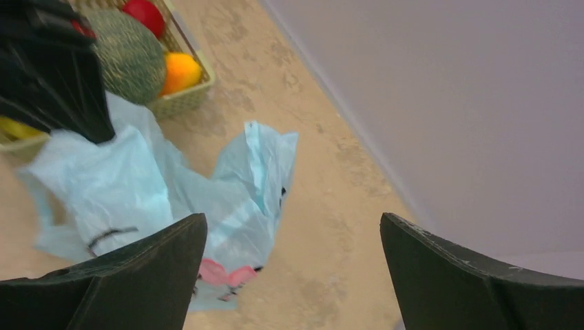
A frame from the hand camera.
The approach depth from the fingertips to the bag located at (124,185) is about 4.4 centimeters.
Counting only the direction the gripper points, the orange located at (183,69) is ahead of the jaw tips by 33.1 centimeters.
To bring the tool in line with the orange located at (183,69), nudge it left.
